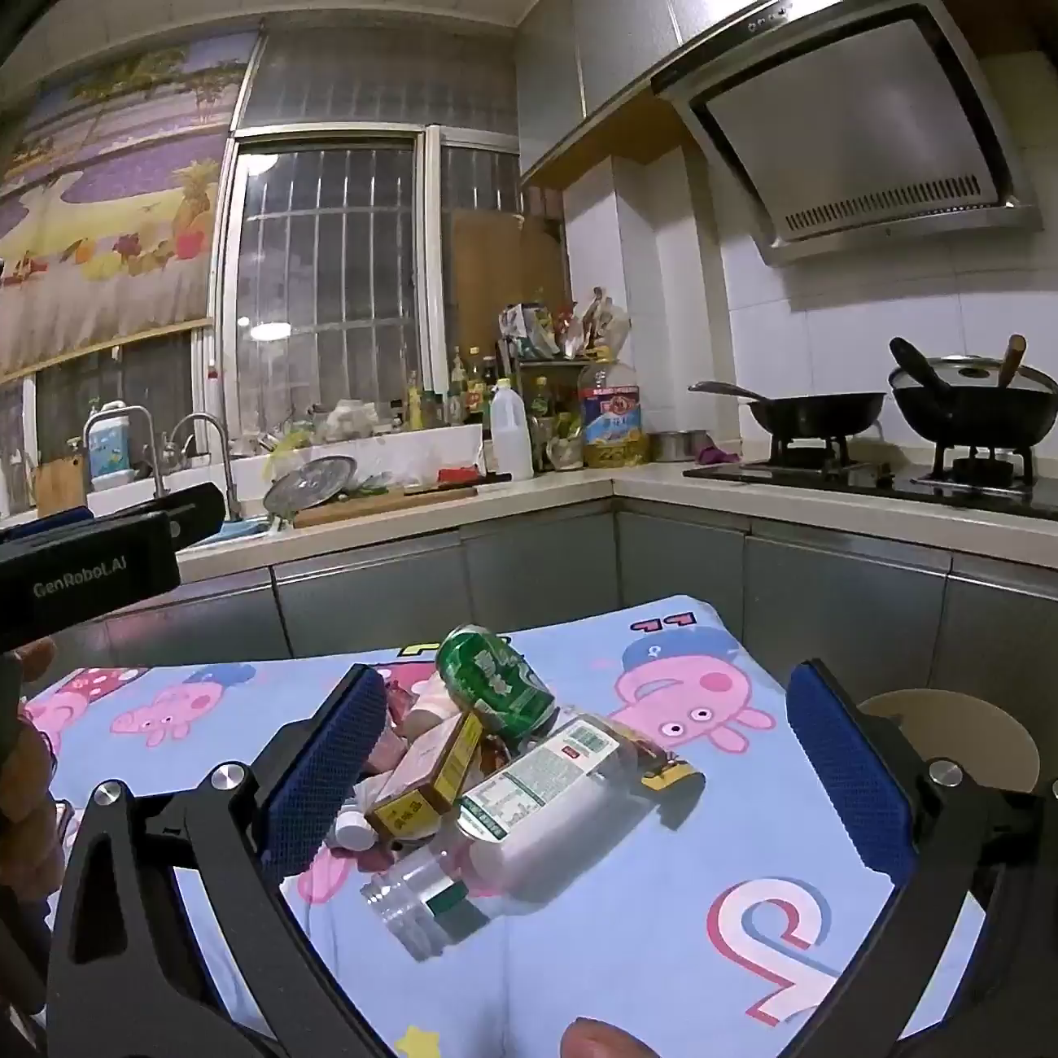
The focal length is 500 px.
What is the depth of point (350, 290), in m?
1.454
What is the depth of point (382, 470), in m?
1.311
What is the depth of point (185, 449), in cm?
109.0
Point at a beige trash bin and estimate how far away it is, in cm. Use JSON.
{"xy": [964, 729], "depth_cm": 38.2}
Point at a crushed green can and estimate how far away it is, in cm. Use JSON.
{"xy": [485, 674], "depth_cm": 40.2}
